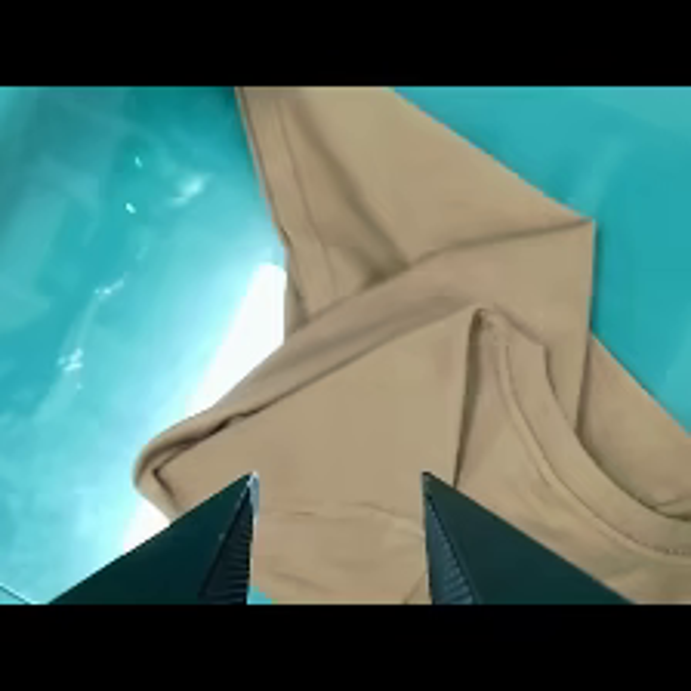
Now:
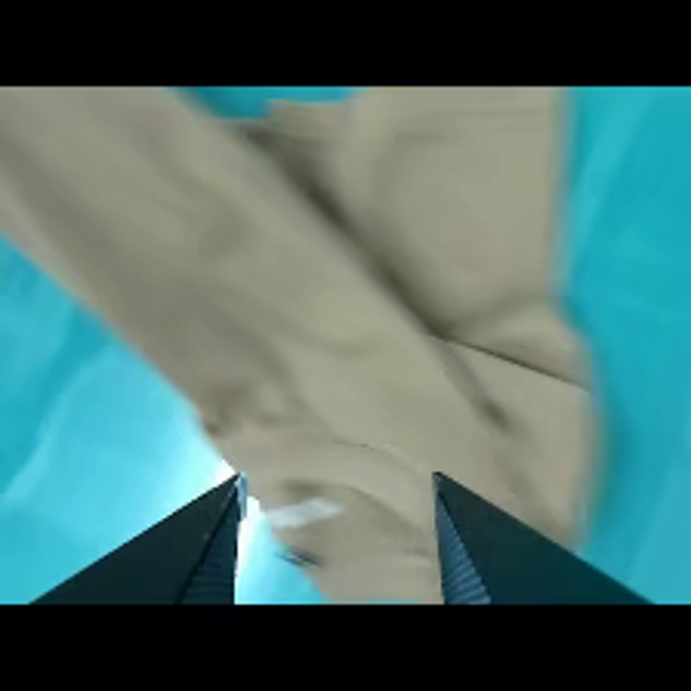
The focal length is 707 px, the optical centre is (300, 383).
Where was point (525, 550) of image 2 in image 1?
on the gripper
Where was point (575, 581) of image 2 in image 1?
on the gripper
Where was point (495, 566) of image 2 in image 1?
on the gripper
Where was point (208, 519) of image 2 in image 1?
on the gripper
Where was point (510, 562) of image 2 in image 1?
on the gripper
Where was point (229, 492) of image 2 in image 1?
on the gripper
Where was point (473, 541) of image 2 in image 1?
on the gripper
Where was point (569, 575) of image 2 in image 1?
on the gripper
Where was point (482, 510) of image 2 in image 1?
on the gripper
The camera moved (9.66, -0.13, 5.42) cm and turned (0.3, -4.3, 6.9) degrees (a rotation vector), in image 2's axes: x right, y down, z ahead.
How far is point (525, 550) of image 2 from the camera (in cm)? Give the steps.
Same point in image 1: it moves with the camera, so can't triangulate
Depth ≈ 12.4 cm
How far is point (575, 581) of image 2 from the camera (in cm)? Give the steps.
Same point in image 1: it moves with the camera, so can't triangulate
Depth ≈ 11.2 cm
